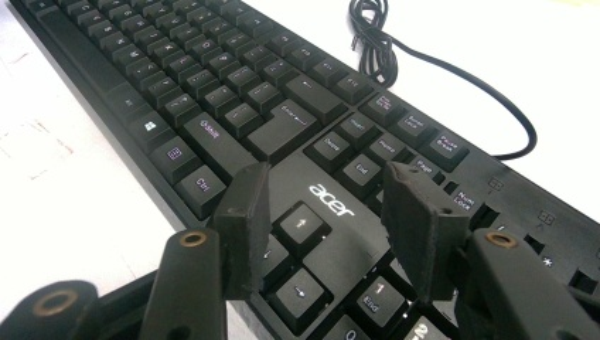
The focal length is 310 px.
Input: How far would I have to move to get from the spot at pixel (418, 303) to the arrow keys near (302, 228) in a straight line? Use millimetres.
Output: 51 millimetres.
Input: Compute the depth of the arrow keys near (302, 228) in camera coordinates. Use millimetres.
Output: 125 millimetres.
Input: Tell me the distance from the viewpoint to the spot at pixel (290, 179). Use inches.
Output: 5.6 inches.
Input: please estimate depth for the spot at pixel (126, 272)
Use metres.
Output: 0.133 metres.
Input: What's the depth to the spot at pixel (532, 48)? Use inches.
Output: 9.4 inches.
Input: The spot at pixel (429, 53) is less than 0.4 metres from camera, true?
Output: Yes.
